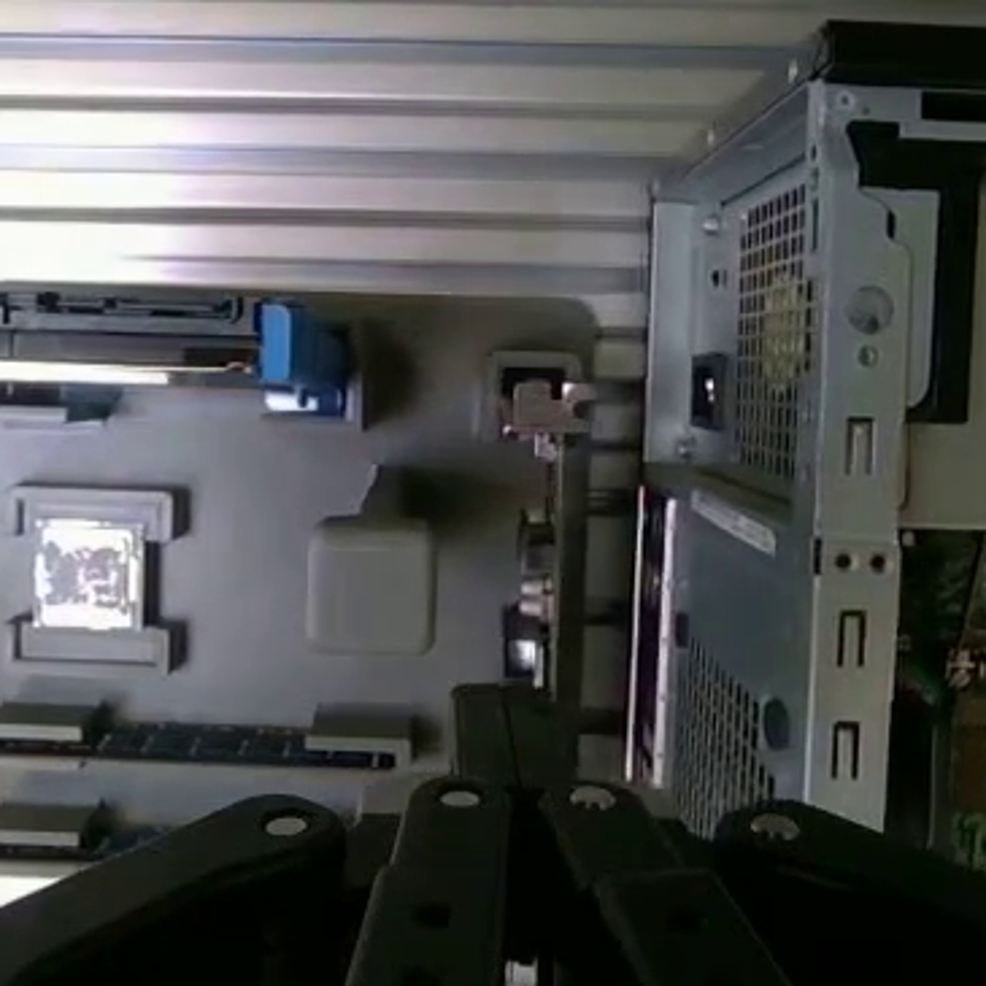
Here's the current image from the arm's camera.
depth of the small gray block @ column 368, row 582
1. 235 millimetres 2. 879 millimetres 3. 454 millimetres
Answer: 1.
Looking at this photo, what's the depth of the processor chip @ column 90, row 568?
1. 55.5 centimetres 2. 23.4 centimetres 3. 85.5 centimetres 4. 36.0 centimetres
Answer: 4.
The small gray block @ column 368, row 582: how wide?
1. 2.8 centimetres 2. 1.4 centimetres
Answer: 1.
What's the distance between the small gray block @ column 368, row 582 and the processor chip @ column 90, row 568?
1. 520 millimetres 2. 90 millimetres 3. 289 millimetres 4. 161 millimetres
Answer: 4.
